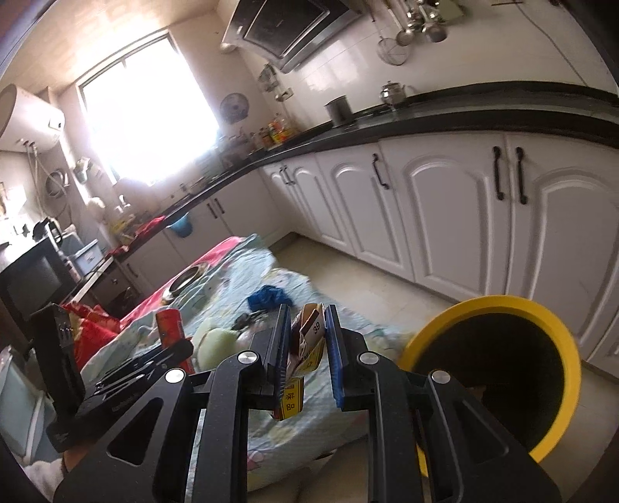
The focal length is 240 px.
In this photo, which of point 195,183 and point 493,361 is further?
point 195,183

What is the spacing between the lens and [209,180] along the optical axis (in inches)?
73.53

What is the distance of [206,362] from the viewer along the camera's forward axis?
0.300 meters

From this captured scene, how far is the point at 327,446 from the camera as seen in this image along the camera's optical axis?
8.34 inches

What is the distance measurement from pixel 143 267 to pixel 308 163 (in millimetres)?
1364

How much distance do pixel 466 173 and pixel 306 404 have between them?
0.573m

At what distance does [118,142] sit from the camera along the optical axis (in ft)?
4.980

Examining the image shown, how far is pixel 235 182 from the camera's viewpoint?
5.351ft

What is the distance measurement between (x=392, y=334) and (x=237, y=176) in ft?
5.282

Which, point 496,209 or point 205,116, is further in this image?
point 205,116

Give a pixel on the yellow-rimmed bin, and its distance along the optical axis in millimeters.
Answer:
(484, 310), 275 millimeters

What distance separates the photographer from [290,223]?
184.0 cm

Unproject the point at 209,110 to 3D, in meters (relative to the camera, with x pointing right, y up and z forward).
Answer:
(-0.933, 1.373, 1.820)

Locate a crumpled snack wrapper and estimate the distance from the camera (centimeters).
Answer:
(304, 348), 10.0 centimeters

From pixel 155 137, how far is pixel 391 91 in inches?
79.31

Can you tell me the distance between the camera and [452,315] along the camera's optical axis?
11.63 inches

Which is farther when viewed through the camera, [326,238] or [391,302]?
[326,238]

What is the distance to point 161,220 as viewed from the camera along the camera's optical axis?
1.426 m

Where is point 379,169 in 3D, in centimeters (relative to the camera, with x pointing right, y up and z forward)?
(23.4, 27.5, 71.1)
